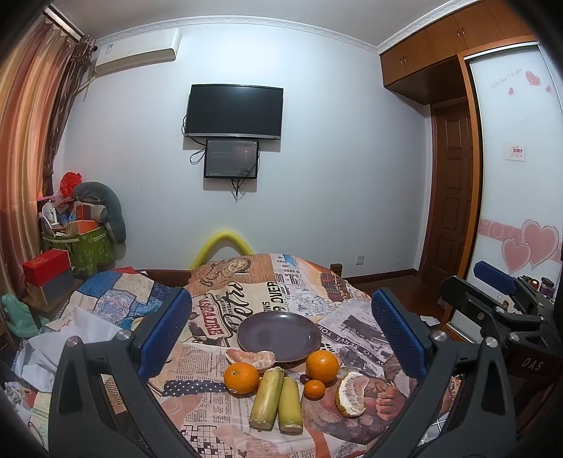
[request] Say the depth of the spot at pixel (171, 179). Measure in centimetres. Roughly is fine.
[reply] Approx. 149 centimetres
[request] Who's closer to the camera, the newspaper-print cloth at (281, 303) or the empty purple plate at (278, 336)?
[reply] The empty purple plate
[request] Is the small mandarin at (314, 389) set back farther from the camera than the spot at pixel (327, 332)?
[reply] No
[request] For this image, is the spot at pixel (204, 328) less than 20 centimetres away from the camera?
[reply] No
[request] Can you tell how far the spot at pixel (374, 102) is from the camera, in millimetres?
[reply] Approx. 1724 millimetres
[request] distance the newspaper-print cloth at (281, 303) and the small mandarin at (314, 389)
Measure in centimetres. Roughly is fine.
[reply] Approx. 37 centimetres
